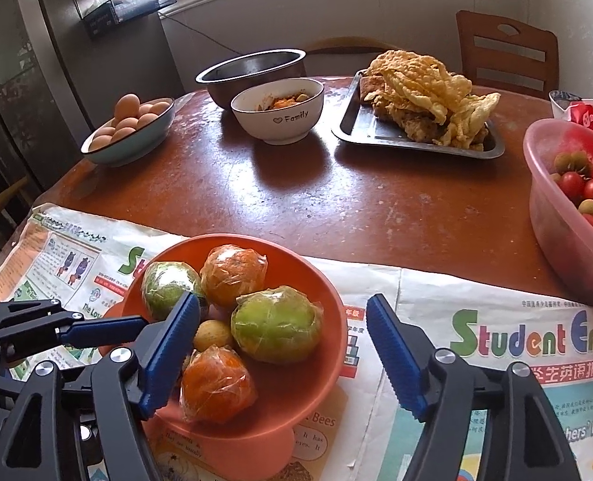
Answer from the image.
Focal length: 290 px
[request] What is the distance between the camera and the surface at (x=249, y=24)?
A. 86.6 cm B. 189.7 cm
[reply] A.
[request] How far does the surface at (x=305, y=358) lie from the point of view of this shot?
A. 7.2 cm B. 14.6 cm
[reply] B.
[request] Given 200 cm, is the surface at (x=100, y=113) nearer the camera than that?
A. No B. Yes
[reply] B.
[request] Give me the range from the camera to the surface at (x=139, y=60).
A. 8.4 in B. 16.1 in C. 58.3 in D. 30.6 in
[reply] D.
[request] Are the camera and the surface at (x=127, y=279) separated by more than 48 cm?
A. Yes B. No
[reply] B.
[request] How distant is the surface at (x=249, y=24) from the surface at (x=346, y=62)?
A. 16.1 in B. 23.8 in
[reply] A.
